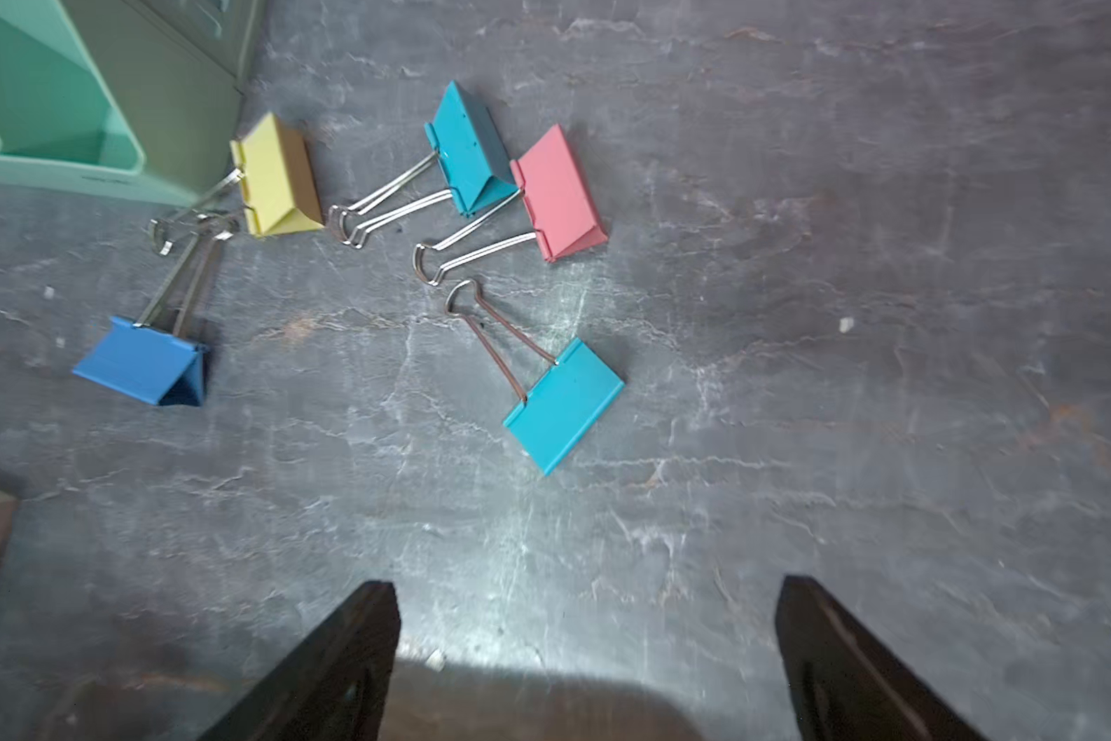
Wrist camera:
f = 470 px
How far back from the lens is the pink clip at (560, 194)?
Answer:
22.6 cm, roughly.
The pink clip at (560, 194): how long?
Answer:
Somewhere around 5.4 cm.
